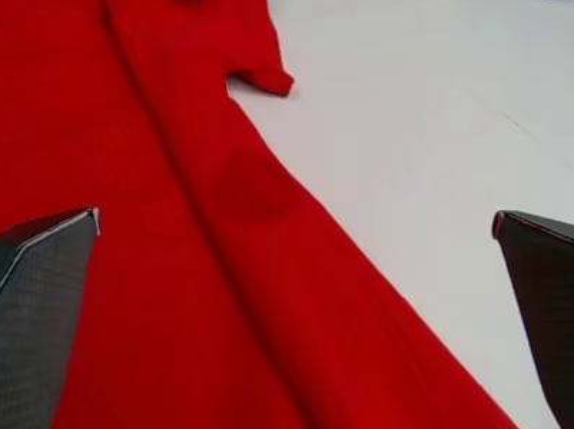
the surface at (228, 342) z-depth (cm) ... 19.2
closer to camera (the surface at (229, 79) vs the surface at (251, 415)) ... surface at (251, 415)
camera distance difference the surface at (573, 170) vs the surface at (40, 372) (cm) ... 24.9
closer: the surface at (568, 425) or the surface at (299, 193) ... surface at (568, 425)
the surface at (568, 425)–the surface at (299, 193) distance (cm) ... 17.1
